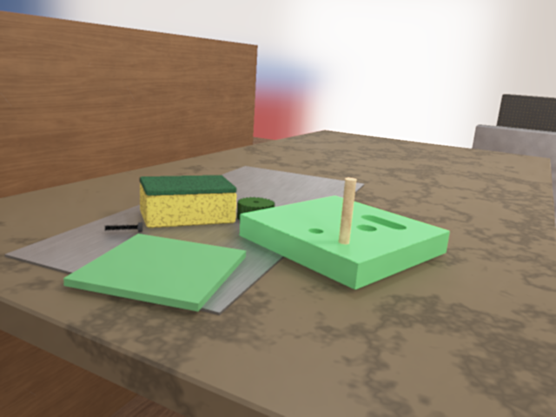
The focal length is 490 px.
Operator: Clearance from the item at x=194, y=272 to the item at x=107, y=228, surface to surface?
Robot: 1.8 cm
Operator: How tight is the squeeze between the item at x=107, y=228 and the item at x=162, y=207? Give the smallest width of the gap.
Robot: 0.6 cm
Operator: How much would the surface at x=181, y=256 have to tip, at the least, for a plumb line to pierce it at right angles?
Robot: 0°
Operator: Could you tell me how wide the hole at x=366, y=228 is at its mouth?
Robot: 1.9 cm
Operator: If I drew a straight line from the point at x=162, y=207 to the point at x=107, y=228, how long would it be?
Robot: 5.5 cm
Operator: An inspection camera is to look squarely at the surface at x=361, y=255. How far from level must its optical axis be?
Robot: 89°
